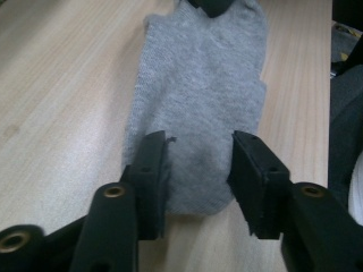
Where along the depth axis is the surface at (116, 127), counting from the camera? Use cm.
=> The surface at (116, 127) sits about 11.6cm away.
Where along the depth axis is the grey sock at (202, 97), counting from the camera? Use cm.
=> The grey sock at (202, 97) sits about 12.0cm away.
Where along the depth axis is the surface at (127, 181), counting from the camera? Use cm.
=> The surface at (127, 181) sits about 7.2cm away.
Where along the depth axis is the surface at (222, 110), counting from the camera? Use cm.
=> The surface at (222, 110) sits about 11.7cm away.
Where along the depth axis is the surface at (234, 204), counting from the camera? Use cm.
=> The surface at (234, 204) sits about 9.9cm away.
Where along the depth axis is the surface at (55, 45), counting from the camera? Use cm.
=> The surface at (55, 45) sits about 13.0cm away.
